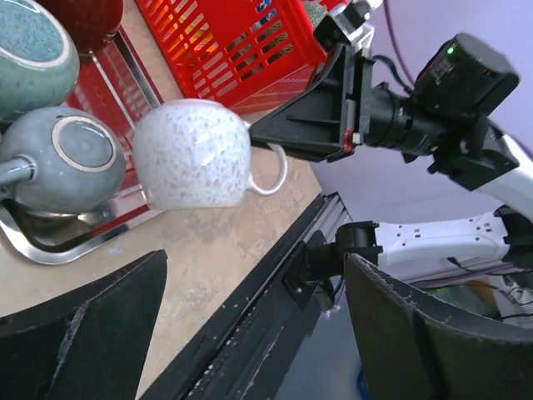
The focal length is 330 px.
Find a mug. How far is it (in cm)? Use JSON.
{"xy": [191, 142], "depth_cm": 23.8}
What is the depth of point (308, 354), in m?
0.55
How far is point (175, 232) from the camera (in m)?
0.43
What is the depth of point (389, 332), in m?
0.09
